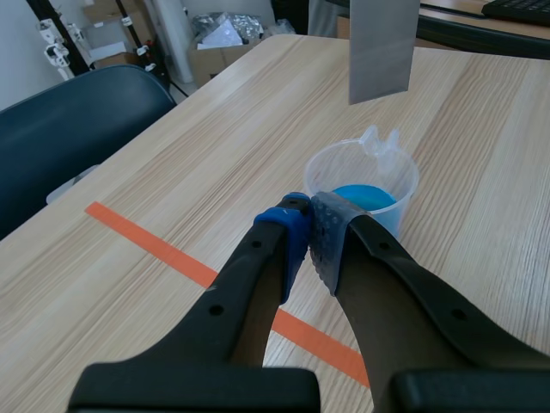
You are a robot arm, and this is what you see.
- Tell me the distance from the viewpoint to the spot at [468, 93]. I need it in millimetres.
- 475 millimeters
- distance from camera to the spot at [462, 55]? I need it in millimetres.
- 546 millimeters
- how far apart the spot at [94, 351] and the spot at [468, 93]
I need it in millimetres.
- 555 millimeters
- Is the gap between the camera and the spot at [422, 195] smaller than 170 millimeters?
- No
- Any idea how far the spot at [339, 315] is from the spot at [256, 121]? I need it in millimetres.
- 324 millimeters
- Using depth, how far is the spot at [462, 55] from the spot at [422, 195]? I need it in millimetres.
- 332 millimeters
- How far is the spot at [210, 77] from where the picture was taken? I need it in millimetres.
- 2069 millimeters
- Camera-to-spot at [339, 315] range? I need it in millimetres.
- 287 millimeters
